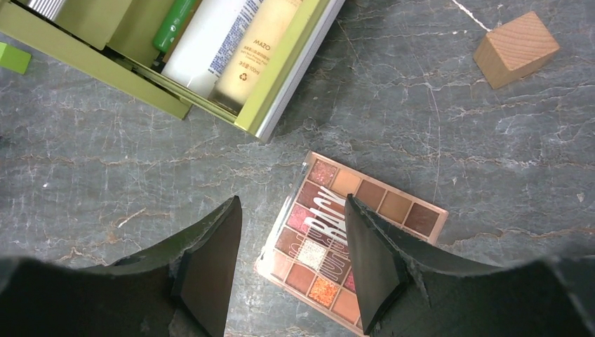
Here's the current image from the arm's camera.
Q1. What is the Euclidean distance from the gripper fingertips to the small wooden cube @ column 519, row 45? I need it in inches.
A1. 6.8 in, roughly.

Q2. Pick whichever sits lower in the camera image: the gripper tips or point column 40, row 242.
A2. Point column 40, row 242 is lower in the camera image.

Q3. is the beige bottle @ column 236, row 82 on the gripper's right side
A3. Nope.

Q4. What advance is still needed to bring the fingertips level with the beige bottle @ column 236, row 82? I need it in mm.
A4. Still 96 mm.

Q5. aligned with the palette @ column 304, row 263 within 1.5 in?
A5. Nope.

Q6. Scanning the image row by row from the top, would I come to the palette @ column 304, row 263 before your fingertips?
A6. Nope.

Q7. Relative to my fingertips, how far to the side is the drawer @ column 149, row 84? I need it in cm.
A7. For the drawer @ column 149, row 84: 11.0 cm left.

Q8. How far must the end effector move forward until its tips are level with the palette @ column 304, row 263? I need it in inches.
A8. 0.2 in or so.

